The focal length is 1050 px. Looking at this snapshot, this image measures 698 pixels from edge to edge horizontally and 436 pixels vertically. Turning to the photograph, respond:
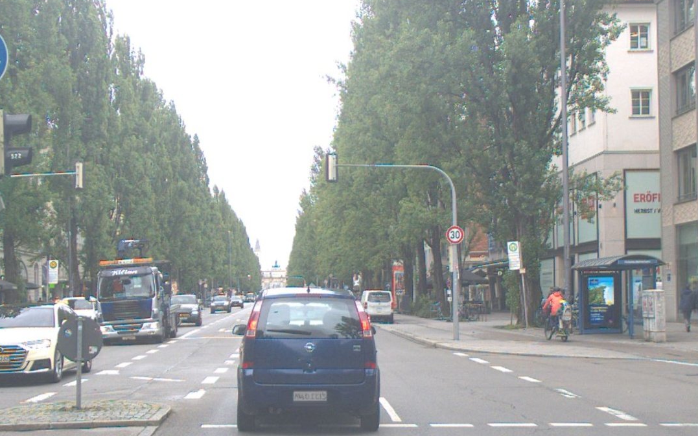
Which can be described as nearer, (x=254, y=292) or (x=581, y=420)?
(x=254, y=292)

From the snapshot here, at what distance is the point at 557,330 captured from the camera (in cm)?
3487

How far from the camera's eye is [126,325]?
35883 mm

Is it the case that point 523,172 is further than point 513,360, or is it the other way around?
point 523,172

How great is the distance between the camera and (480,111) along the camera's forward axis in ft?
147

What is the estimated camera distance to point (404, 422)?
1304cm

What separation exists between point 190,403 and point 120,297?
21.3 metres

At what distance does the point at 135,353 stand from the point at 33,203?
26270mm

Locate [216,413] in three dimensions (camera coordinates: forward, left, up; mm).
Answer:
(13994, 1798, -2525)

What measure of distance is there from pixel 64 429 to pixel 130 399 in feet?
12.2

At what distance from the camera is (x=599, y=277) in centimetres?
3867

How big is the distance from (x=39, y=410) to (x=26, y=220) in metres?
42.0

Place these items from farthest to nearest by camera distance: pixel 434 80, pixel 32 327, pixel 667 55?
pixel 667 55 → pixel 434 80 → pixel 32 327

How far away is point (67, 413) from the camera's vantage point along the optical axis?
1344 centimetres

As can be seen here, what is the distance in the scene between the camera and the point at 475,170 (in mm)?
46247

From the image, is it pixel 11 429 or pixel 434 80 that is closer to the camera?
pixel 11 429

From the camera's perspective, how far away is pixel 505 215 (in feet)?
153

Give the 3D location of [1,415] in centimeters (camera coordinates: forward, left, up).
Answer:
(1369, 464, -251)

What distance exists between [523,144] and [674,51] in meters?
9.36

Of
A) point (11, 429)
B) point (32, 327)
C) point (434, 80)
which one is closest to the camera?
point (11, 429)

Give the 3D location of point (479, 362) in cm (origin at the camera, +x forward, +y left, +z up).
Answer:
(2560, -319, -337)

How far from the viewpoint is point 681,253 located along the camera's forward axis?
47.1 metres

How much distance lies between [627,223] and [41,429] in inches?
1913
